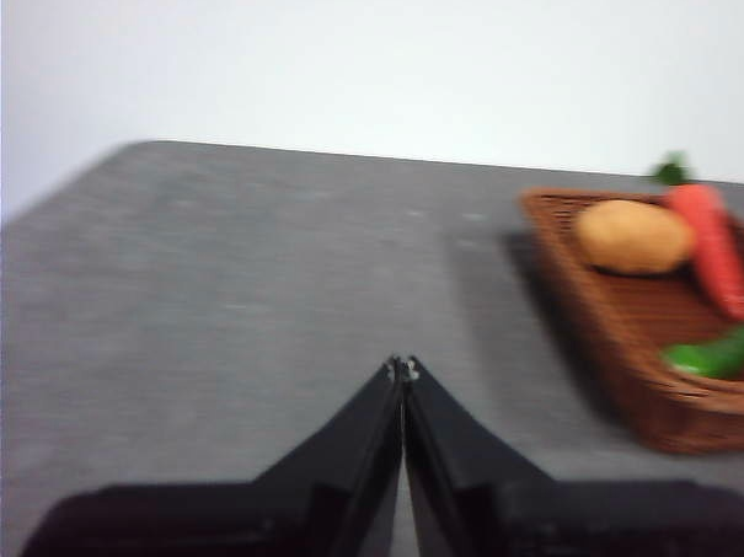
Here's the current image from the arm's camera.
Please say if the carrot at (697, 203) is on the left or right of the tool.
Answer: right
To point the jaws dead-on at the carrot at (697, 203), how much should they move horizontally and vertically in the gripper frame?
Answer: 25 cm to the right, then 5 cm down
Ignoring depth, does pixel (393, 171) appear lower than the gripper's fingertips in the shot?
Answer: no
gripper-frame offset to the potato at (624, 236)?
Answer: 18 cm to the right, then 7 cm down, then 32 cm forward
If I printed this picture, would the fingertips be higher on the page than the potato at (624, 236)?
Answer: no
